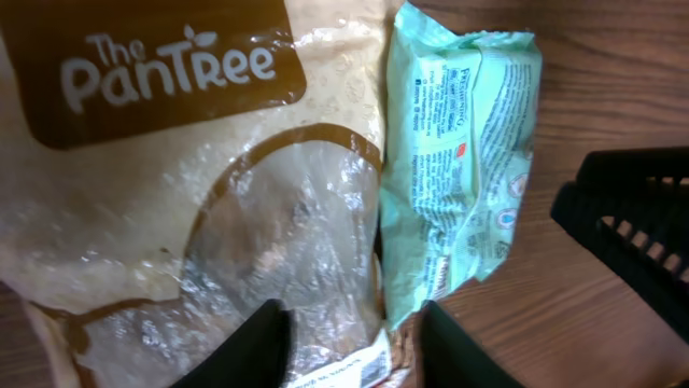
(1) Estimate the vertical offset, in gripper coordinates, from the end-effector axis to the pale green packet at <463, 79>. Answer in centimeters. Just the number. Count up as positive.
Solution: 5.5
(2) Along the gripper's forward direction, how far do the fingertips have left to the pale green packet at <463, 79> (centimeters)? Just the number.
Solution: 5.6
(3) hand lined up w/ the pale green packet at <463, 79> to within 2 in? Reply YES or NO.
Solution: NO
